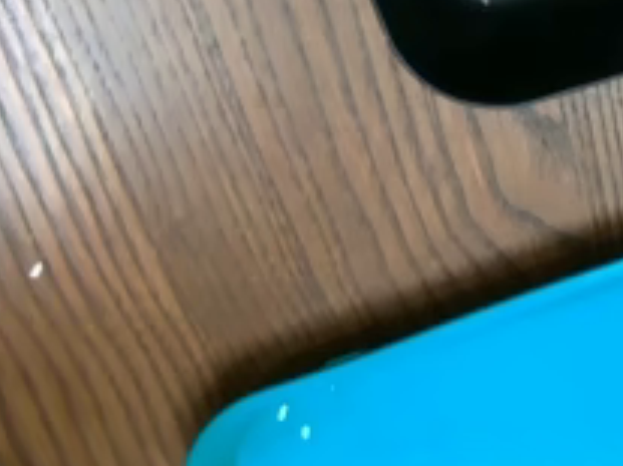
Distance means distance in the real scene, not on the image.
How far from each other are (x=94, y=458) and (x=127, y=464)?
11 mm

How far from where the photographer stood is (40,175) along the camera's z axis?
284 millimetres

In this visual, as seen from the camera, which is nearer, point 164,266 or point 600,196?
point 600,196

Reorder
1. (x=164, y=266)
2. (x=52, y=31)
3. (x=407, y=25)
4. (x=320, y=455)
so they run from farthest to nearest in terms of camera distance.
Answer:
1. (x=320, y=455)
2. (x=164, y=266)
3. (x=52, y=31)
4. (x=407, y=25)

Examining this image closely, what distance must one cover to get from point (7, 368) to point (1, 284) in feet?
0.102

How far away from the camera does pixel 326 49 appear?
0.254 metres

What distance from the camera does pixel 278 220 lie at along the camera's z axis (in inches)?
11.09

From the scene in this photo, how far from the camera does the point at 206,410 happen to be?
0.321m

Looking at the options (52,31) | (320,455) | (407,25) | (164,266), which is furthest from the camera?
(320,455)

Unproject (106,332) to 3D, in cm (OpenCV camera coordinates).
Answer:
(-5.9, 2.9, 30.9)

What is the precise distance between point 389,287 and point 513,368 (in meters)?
0.047

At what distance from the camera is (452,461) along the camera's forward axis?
0.317m

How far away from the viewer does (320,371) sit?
0.292m

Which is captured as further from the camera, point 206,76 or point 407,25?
point 206,76

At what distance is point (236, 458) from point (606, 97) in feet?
0.539

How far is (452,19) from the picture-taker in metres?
0.235

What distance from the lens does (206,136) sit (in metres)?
0.271

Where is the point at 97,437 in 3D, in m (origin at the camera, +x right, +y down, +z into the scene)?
(-0.066, 0.065, 0.332)

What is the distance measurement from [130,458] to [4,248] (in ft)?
0.274

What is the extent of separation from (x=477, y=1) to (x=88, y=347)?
16.0 centimetres

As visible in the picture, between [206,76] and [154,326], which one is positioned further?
[154,326]

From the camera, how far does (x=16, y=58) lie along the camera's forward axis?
0.266 meters

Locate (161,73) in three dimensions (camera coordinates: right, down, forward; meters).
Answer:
(-0.038, -0.042, 0.263)
